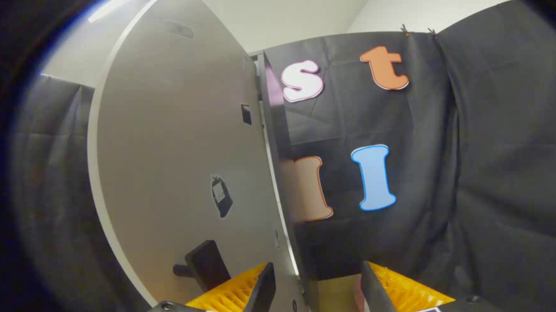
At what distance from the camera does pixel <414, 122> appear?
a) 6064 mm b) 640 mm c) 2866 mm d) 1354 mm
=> b)
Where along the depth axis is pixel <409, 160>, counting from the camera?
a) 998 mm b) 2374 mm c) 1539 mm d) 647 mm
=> d)
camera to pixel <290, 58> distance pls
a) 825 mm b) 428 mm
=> a)
